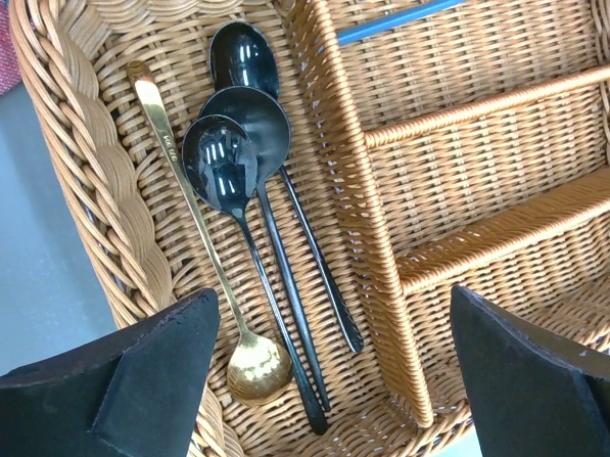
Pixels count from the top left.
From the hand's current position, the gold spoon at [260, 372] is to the left.
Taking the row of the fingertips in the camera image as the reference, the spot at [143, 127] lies above it.
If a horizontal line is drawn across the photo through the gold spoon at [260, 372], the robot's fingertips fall above it.
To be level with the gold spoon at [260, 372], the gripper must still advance 1.5 centimetres.
